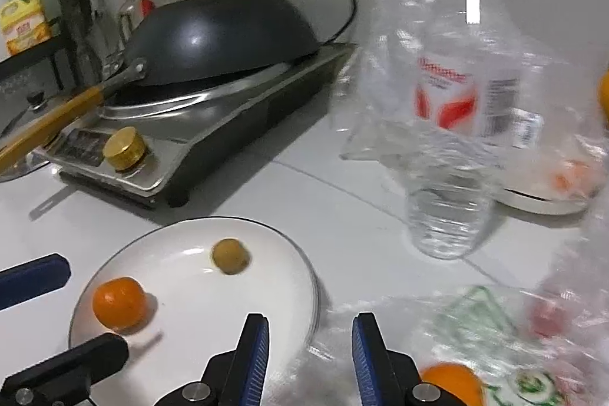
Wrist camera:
Prompt: Teleop here, how wide is the small dull yellow-green fruit so I can set the jaws? [cm] Roughly is fine. Leave out the unit.
Response: 3

Prompt: Estimate the camera's range to the small dull yellow-green fruit. [cm] Roughly is fine. Leave out the unit.
Response: 26

Prompt: What's the depth of the white glazed plate in this frame? [cm] Roughly is fine. Leave out the unit.
Response: 23

